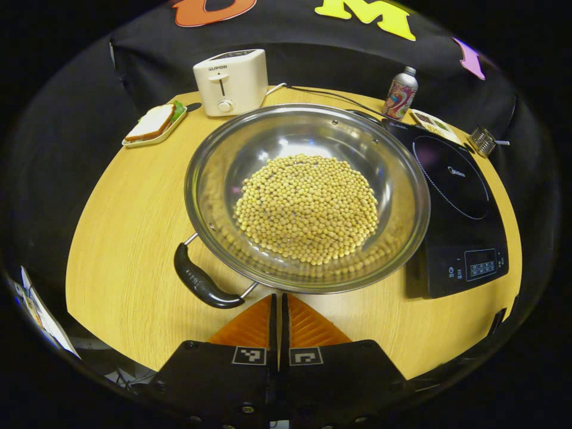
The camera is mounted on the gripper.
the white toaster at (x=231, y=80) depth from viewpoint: 26.0 cm
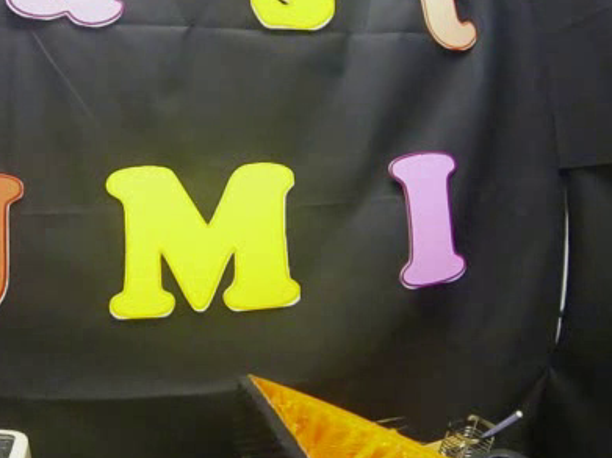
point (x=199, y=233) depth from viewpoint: 78.0 cm
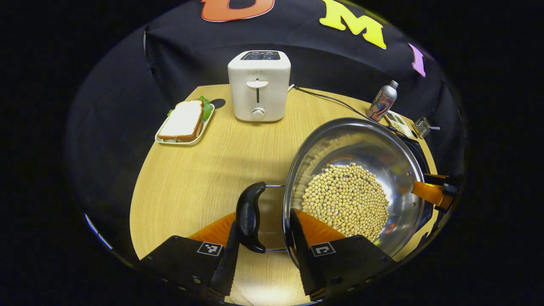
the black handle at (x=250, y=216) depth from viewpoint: 10.8 cm
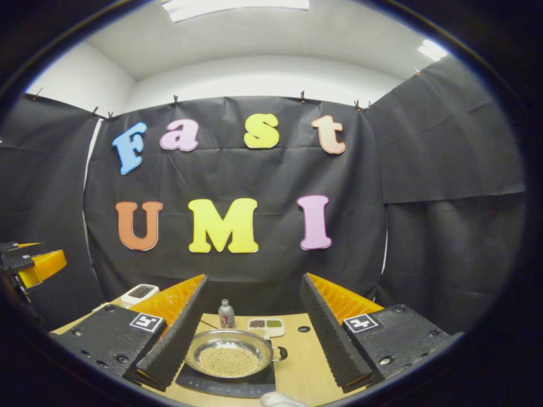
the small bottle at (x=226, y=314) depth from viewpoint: 59.4 cm
